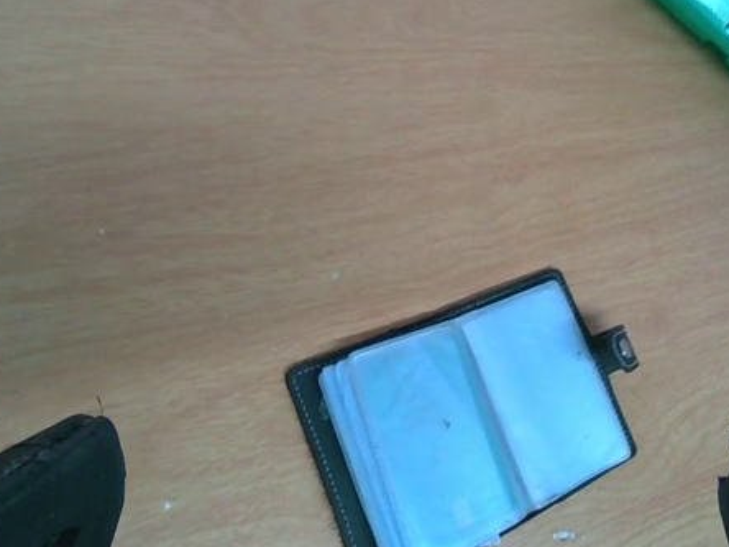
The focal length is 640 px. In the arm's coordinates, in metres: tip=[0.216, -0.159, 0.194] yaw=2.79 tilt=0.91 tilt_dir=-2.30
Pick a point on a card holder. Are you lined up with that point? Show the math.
Card holder: at (445, 367)
Going straight down, the gripper lands at: (221, 463)
Gap right in the image ≈ 0.093 m
Gap up in the image ≈ 0.044 m
Image right, in the arm's axes = (cos(yaw), sin(yaw)) = (cos(2.79), sin(2.79)) = (-0.939, 0.344)
Image up, in the arm's axes = (-sin(yaw), cos(yaw)) = (-0.344, -0.939)
Move = gap right * image right + gap up * image up = 0.093 * (-0.939, 0.344) + 0.044 * (-0.344, -0.939) = (-0.102, -0.009) m
Target = tip + move = (0.216, -0.159) + (-0.102, -0.009) = (0.114, -0.168) m
Length of the move = sqrt((-0.102)^2 + (-0.009)^2) = 0.102 m
Lined up (within 0.02 m)? 0.102 >= 0.02, so no
